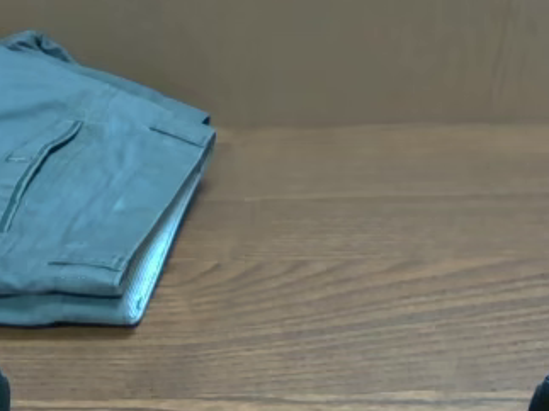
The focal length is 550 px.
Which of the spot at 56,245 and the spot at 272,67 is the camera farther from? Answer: The spot at 272,67.
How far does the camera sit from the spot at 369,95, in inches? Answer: Approximately 23.3 inches.
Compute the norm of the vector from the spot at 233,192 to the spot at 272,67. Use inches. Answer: Approximately 6.4 inches.
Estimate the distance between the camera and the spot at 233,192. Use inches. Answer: Approximately 19.3 inches.
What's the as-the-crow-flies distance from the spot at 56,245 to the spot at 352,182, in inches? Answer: Approximately 10.4 inches.
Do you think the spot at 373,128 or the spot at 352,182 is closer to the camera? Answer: The spot at 352,182.
